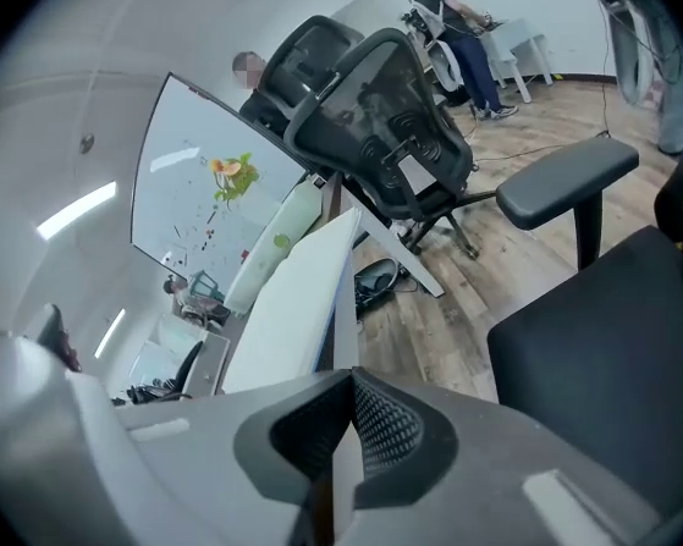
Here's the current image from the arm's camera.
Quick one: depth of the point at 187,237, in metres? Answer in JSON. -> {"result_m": 0.975}
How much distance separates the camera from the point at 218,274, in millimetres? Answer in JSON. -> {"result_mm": 1162}
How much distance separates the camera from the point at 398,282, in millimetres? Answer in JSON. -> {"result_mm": 1103}
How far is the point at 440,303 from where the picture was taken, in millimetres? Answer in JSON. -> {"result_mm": 820}
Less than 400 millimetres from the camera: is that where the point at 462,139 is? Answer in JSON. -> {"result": false}
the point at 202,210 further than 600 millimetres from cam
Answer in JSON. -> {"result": true}
